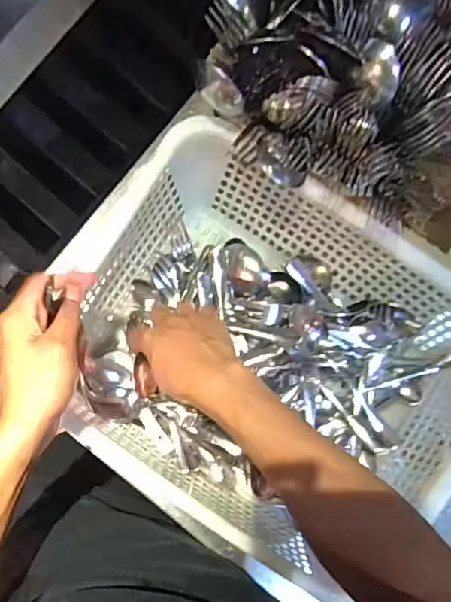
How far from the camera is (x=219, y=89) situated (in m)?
0.51

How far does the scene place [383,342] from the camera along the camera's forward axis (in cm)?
63.1

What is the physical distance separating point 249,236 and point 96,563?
422 millimetres

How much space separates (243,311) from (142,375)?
14.9 centimetres

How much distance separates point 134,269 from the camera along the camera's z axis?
60.0cm

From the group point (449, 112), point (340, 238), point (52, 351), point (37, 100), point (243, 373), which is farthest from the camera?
point (37, 100)

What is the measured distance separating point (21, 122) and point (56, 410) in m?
0.55

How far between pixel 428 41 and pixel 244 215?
0.23 m

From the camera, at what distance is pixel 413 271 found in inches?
21.86

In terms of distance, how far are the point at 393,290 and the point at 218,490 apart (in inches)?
11.78

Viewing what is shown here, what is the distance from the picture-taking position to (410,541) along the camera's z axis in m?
0.35

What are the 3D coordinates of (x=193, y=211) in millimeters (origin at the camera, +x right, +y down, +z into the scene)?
(-44, -99, 647)

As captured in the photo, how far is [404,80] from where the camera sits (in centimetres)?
53.1

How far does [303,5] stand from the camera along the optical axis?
1.697 ft

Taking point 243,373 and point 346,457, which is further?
point 243,373

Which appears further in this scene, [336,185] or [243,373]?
[336,185]

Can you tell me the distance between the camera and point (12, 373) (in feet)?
1.22

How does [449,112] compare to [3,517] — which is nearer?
[3,517]

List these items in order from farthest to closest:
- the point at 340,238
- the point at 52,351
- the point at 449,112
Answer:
the point at 340,238 → the point at 449,112 → the point at 52,351

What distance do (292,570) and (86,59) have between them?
0.72m

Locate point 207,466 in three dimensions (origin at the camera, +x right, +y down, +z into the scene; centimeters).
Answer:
(-2.2, 19.7, 55.9)

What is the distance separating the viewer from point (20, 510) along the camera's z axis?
22.42 inches

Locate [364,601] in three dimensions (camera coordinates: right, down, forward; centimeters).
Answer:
(10.5, 22.6, 34.9)
